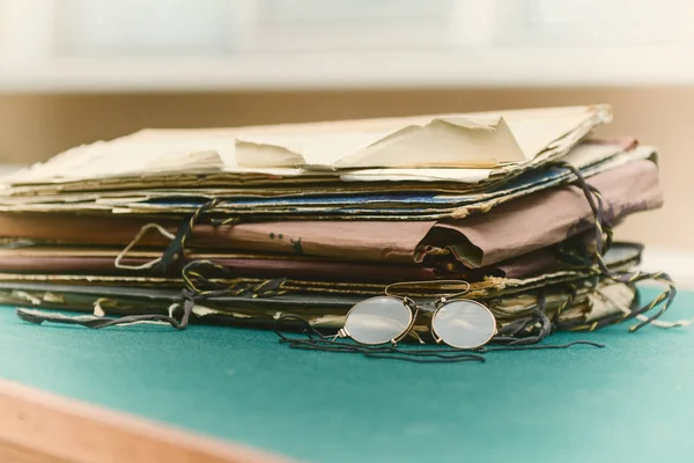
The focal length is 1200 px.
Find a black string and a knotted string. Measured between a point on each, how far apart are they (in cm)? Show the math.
Black string: at (620, 276), depth ≈ 79.7 cm
Knotted string: at (399, 352), depth ≈ 69.7 cm
Gap in the image plane ≈ 15.7 cm
Depth gap = 79.7 - 69.7 = 10.0 cm
Total distance = sqrt(gap in the image plane^2 + depth gap^2) = sqrt(15.7^2 + 10.0^2) = 18.6 cm
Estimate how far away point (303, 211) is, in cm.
74.7
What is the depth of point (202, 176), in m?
0.785
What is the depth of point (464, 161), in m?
0.736
